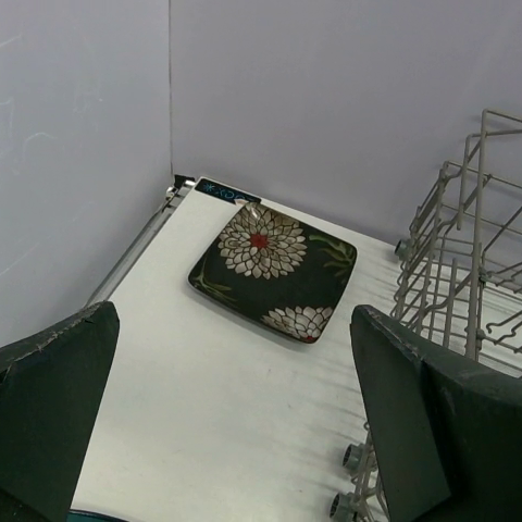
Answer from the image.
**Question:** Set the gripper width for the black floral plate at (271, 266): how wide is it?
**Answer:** 19.4cm

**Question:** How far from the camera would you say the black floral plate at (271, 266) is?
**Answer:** 61.4cm

